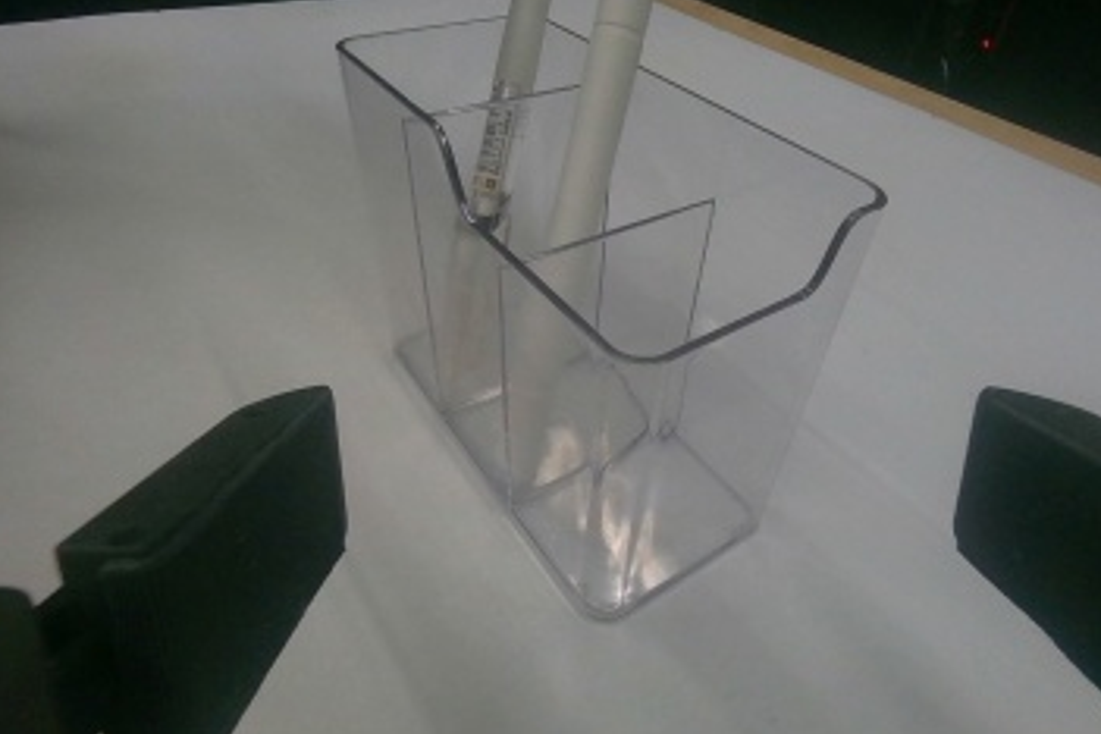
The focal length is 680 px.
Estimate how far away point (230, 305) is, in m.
0.250
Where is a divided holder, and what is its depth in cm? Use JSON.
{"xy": [610, 352], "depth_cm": 10.9}
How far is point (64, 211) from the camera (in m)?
0.291
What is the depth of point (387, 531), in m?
0.183
